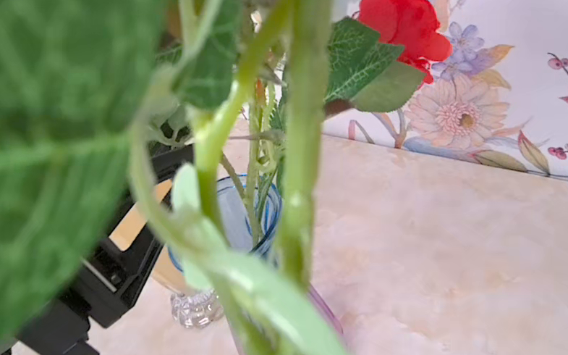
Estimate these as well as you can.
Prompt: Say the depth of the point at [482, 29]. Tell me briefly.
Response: The point at [482, 29] has a depth from the camera of 51.7 cm.

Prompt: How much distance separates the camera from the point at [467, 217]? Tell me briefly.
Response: Along the camera's viewing axis, the point at [467, 217] is 59.6 cm out.

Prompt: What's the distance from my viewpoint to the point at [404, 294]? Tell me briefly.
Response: From the lens, the point at [404, 294] is about 55.9 cm away.

